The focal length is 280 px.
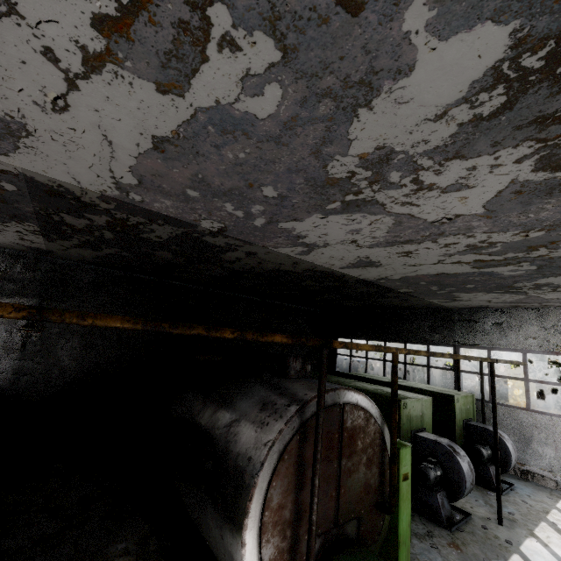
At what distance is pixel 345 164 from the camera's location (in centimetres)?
382

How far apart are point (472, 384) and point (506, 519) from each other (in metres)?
29.1

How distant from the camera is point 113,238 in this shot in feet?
27.4

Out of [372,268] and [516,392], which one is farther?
[516,392]

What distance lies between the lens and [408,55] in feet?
7.67

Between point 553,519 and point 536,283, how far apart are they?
7.16 m

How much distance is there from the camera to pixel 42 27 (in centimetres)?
241

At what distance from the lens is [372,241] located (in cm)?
648

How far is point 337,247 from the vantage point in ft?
23.4

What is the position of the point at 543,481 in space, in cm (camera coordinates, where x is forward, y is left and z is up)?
(1084, -1018, -778)

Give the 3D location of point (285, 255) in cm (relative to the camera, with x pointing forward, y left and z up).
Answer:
(827, -14, 74)

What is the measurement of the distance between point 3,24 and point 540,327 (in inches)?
663

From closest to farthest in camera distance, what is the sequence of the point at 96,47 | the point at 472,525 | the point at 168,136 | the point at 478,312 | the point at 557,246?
the point at 96,47, the point at 168,136, the point at 557,246, the point at 472,525, the point at 478,312

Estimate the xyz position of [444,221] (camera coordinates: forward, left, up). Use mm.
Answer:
(5156, -3021, 1088)

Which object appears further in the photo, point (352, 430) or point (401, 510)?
point (401, 510)

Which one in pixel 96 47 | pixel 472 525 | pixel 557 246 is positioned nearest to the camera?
pixel 96 47

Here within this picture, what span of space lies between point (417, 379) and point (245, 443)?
29018 mm

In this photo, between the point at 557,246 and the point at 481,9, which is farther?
the point at 557,246

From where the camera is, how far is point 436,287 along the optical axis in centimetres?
1036

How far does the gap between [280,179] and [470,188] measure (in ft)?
9.17

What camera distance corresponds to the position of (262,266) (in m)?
9.77

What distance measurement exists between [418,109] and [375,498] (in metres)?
6.42

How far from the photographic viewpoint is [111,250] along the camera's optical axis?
9.71m
